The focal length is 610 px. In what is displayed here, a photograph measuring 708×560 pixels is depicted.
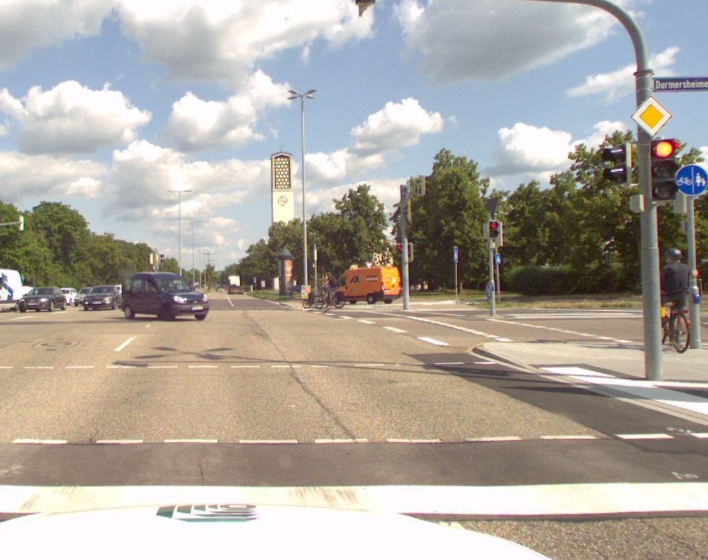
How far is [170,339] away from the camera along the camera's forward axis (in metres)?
14.1

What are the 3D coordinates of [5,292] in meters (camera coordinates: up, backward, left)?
(-0.73, -31.70, 20.11)

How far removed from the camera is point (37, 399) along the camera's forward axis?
270 inches

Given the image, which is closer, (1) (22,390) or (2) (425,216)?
(1) (22,390)

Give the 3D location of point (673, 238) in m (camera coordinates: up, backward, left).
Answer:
(2.42, -41.91, -17.83)

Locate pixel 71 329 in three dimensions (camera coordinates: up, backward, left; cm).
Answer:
(-148, -1684, 842)

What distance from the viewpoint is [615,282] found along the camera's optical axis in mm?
45737

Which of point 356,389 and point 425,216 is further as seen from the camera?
point 425,216

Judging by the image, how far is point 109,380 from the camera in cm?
830

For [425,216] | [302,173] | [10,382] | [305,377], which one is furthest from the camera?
[425,216]

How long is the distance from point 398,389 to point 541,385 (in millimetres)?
1926

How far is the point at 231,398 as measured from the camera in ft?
24.6

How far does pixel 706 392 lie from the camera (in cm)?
861

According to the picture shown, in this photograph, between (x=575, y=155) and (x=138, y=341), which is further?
(x=575, y=155)

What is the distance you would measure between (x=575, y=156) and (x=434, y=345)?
3289cm

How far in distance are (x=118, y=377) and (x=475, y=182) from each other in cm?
5410

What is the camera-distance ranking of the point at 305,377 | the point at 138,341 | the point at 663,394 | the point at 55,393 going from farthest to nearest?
the point at 138,341 > the point at 305,377 > the point at 663,394 > the point at 55,393

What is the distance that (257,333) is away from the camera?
1594 centimetres

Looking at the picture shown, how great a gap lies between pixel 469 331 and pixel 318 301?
58.2ft

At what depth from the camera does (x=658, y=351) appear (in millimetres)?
12794

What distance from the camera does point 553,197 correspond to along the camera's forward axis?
53.7m

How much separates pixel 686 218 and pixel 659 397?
32876 mm

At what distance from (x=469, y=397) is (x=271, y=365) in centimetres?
352
